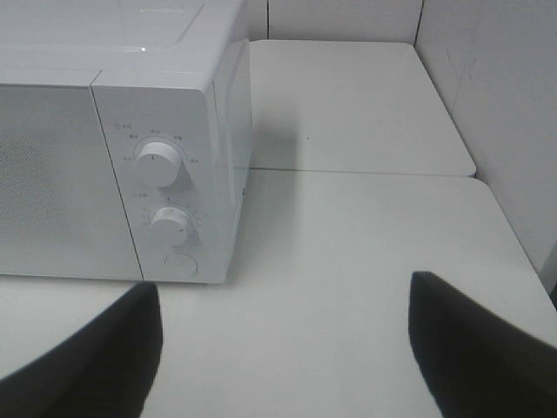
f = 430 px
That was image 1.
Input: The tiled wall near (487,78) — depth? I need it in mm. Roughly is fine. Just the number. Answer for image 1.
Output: 680
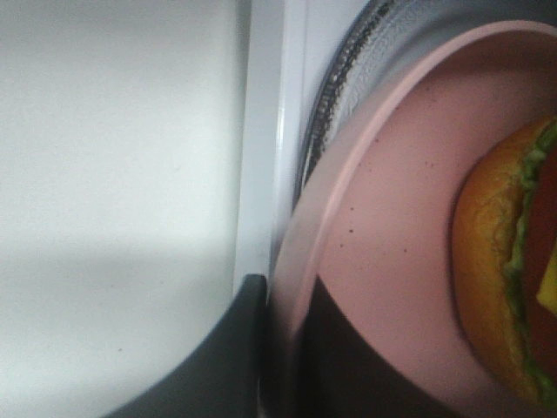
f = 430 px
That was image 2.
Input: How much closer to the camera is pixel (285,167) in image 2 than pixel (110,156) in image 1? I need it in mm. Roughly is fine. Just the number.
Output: 255
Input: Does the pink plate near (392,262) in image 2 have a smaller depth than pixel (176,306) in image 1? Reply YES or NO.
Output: YES
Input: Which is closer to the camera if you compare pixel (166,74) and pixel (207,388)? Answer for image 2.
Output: pixel (207,388)
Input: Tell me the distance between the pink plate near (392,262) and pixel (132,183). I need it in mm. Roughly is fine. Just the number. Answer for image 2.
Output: 96
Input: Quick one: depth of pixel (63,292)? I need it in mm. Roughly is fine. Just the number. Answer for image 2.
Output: 148
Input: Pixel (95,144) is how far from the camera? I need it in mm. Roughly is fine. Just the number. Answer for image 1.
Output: 382
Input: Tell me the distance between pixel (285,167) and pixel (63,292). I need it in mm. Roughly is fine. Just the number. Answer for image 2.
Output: 86
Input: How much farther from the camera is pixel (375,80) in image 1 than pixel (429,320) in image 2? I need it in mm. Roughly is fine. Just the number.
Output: 799
